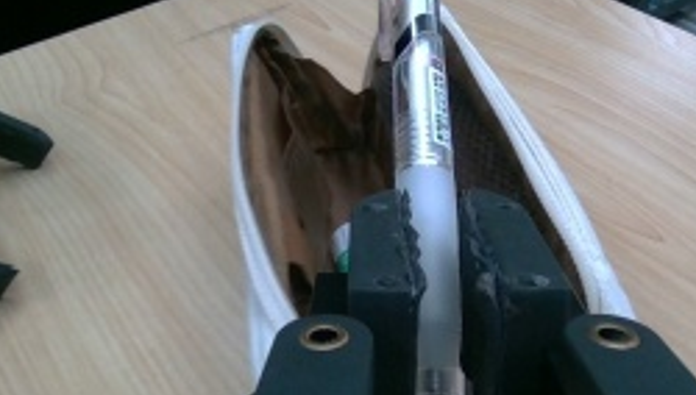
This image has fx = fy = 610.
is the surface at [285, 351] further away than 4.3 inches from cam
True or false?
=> false
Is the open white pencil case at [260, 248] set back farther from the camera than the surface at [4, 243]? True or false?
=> false
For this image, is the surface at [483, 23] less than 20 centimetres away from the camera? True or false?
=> false
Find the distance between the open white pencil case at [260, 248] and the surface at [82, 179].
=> 23.0 centimetres
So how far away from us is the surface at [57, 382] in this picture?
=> 25.8 centimetres
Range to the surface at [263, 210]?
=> 17.9 centimetres
